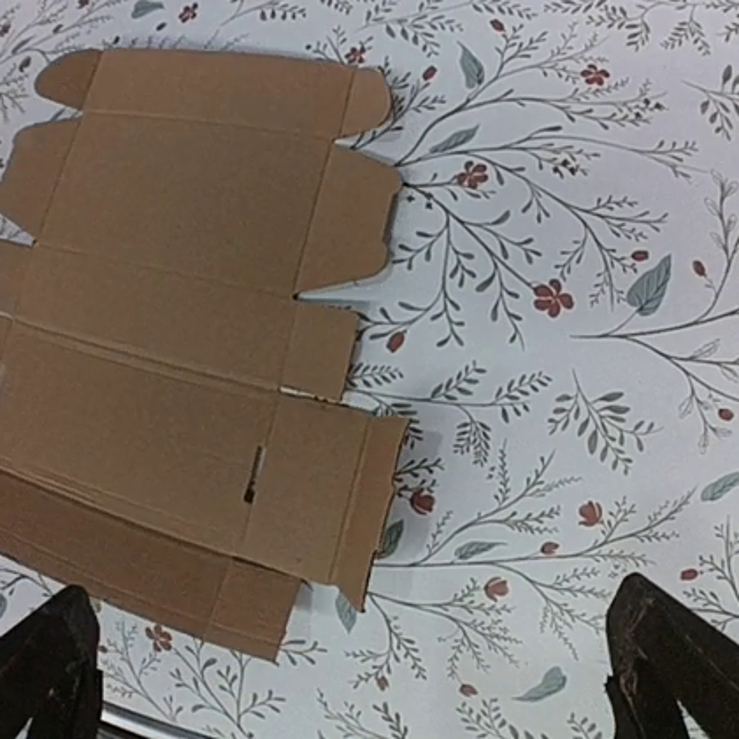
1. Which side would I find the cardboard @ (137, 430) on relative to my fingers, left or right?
Left.
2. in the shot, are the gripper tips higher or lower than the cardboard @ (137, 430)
Lower.
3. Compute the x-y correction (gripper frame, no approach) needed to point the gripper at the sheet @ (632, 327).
Right by 13.6 cm, down by 2.8 cm.
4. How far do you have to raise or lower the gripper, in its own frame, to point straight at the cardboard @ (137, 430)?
Down by 10.1 cm.
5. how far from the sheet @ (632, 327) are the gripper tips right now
22.1 cm.
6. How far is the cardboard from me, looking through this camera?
31.1 cm.
